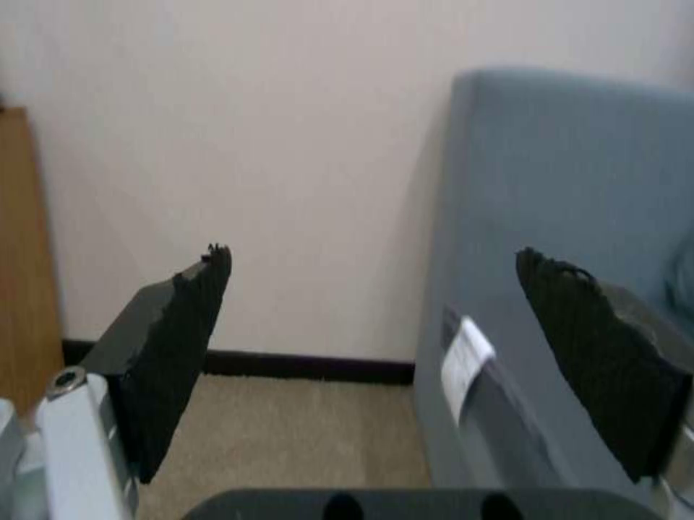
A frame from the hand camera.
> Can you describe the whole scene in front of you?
You are facing a plain, pale wall with a dark baseboard and a beige carpeted floor. A large blue-grey upholstered piece that looks like a sofa fills the right side, and a brown wooden-looking panel stands at the left edge. Your open gripper fingers, with rough black pads, reach in from both sides, and nothing is held between them.
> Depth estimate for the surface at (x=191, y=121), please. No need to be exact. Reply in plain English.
Roughly 73cm.
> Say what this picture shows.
It shows a gripper's two dark-padded fingers open in front of a pale wall, with blue-grey upholstered furniture on the right and a brown panel on the left.
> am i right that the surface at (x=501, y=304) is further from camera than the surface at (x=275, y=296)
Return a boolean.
false
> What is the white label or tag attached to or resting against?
It is on the side of the blue-grey upholstered piece.
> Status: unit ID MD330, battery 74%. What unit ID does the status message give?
The unit ID is MD330.
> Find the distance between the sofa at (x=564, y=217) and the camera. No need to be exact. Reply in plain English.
The depth is 63cm.
